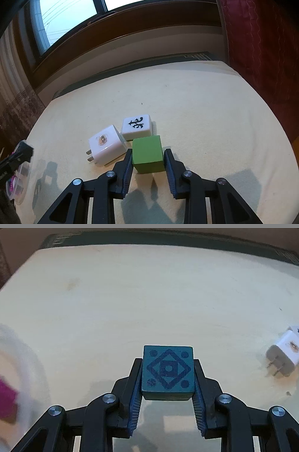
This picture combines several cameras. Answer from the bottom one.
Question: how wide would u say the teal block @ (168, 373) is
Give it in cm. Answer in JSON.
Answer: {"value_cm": 2.9}

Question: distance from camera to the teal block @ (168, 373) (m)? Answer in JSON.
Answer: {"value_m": 0.096}

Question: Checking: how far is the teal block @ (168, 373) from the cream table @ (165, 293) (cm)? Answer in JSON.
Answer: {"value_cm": 17.7}

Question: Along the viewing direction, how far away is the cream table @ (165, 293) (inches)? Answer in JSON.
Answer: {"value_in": 10.3}

